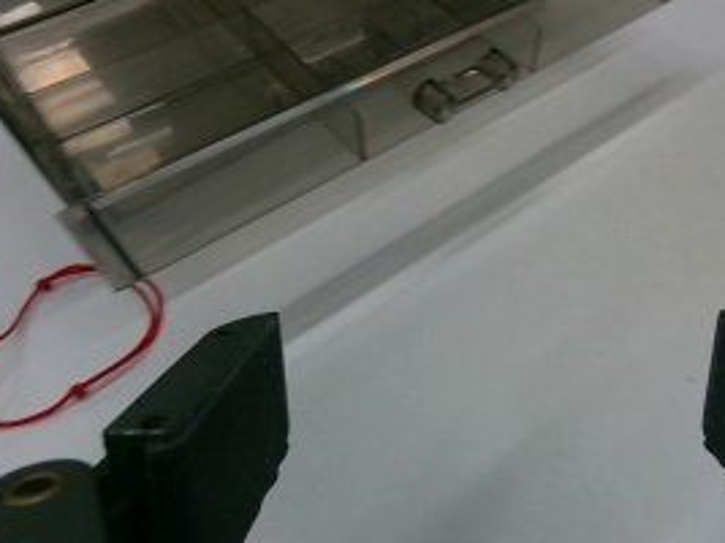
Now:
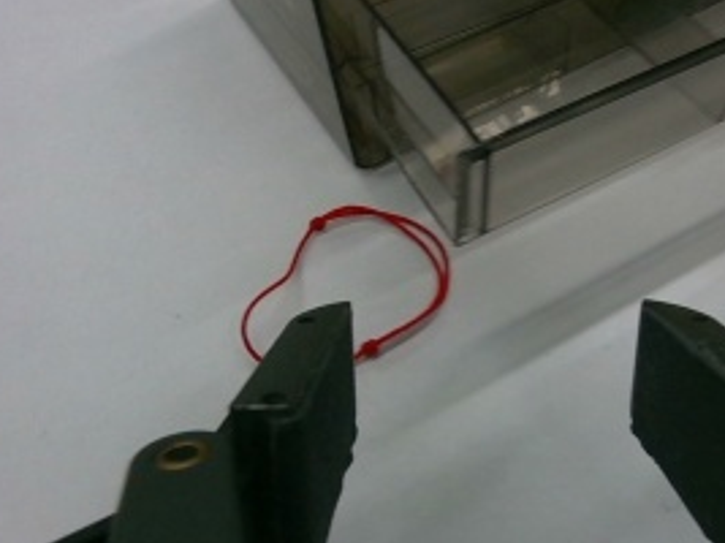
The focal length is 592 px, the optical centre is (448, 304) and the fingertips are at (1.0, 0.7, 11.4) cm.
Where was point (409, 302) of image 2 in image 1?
[120, 344]
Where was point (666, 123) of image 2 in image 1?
[305, 165]
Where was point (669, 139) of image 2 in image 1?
[314, 178]
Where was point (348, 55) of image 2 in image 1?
[34, 137]
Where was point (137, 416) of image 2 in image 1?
out of view
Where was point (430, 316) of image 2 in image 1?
[138, 355]
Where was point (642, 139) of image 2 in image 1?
[279, 180]
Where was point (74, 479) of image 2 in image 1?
out of view
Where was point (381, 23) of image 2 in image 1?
[30, 109]
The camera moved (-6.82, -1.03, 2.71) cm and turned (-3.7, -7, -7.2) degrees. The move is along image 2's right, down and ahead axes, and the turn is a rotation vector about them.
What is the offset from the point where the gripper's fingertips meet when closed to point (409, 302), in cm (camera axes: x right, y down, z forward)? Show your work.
Match in image 1: (120, 344)
Lens distortion: small
With the camera's turn undone = (120, 344) rotated by (3.7, 7, 7.2) degrees = (209, 270)
Shift in x = 209 - 409 = -200 px
Pixels from centre = 209 - 448 = -239 px
Depth = (focal length × move right - pixels from centre × move ahead) / shift = (592 × (-6.82) - (-239) × 2.71) / (-200) = (-4037.44 - (-647.69)) / (-200) = -3389.75 / (-200) = 16.9 cm
Right of the camera = (x - centre x) × depth / focal length = (409 - 448) × 16.9 / 592 = -1.1 cm
Down from the camera = (y - centre y) × depth / focal length = (302 - 304) × 16.9 / 592 = -0.1 cm
Offset = (right, down, depth) - fingertips = (-1.1, -0.1, 16.9) - (1.0, 0.7, 11.4) = (-2.1, -0.8, 5.5) cm
Would closing now pinch that exact spot? no
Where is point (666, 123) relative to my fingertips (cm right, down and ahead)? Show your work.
Match in image 1: (305, 165)
Lens distortion: small
With the camera's turn undone = (305, 165) rotated by (3.7, 7, 7.2) degrees = (398, 115)
Shift in x = 398 - 666 = -268 px
Pixels from centre = 398 - 448 = -50 px
Depth = (focal length × move right - pixels from centre × move ahead) / shift = (592 × (-6.82) - (-50) × 2.71) / (-268) = (-4037.44 - (-135.5)) / (-268) = -3901.94 / (-268) = 14.6 cm
Right of the camera = (x - centre x) × depth / focal length = (666 - 448) × 14.6 / 592 = 5.4 cm
Down from the camera = (y - centre y) × depth / focal length = (123 - 304) × 14.6 / 592 = -4.5 cm
Offset = (right, down, depth) - fingertips = (5.4, -4.5, 14.6) - (1.0, 0.7, 11.4) = (4.4, -5.2, 3.2) cm
Would closing now pinch that exact spot? no
